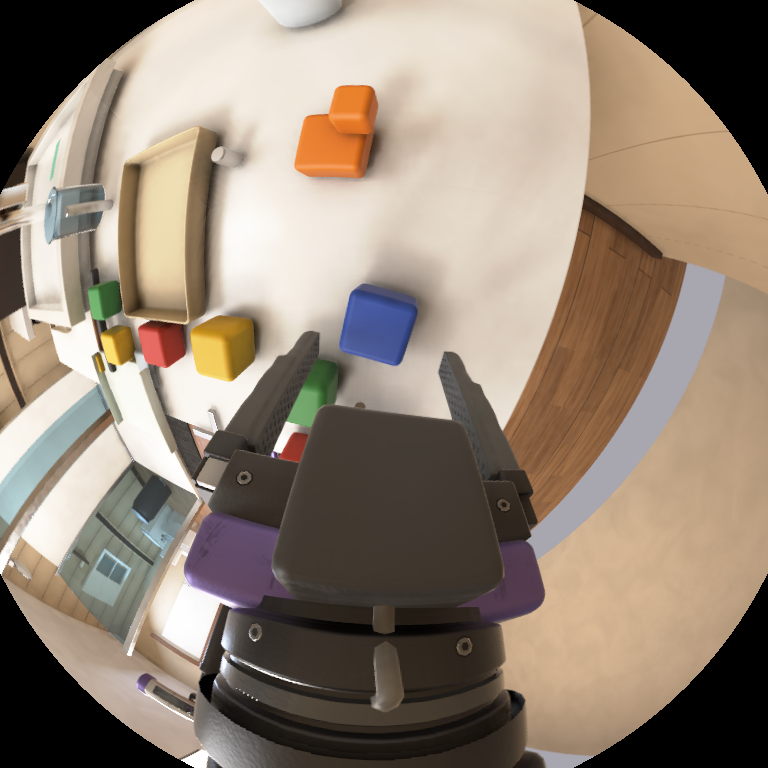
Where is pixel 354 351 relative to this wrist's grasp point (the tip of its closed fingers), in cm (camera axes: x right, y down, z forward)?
(-2.0, -0.3, 2.2)

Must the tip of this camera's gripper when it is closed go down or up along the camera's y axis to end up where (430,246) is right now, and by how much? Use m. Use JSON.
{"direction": "up", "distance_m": 0.087}

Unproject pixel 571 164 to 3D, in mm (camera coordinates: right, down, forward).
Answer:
(160, -187, 119)

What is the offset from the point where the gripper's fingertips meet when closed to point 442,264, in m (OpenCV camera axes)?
(0.048, -0.074, 0.019)

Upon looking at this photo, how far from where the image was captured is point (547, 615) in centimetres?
169.0

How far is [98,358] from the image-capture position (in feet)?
0.832

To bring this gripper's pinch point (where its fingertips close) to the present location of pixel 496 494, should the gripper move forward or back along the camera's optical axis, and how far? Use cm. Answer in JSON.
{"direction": "back", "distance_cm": 10.5}

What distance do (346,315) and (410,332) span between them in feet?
0.154

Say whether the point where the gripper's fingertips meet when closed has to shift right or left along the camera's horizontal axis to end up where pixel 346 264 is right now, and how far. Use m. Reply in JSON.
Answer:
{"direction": "left", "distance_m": 0.029}

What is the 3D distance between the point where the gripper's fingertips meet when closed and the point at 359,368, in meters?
0.077

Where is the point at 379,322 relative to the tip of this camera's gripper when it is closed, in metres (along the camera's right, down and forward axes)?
(-0.001, -0.022, 0.008)

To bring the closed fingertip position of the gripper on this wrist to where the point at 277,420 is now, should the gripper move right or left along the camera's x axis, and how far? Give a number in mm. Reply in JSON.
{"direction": "left", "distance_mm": 41}

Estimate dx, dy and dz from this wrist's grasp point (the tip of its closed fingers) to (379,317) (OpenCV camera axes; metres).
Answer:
(-0.001, -0.025, 0.006)

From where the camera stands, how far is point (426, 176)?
5.92 inches

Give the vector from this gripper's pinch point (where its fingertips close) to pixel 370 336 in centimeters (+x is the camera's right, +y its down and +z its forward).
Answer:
(-0.8, -1.3, 1.4)

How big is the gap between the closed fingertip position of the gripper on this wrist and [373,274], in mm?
74

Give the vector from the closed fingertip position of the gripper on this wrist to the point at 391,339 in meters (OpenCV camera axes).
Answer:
(0.007, -0.011, 0.014)

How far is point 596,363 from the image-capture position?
3.526ft

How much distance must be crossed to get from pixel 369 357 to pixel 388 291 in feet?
0.173

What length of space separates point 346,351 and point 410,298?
0.206 feet
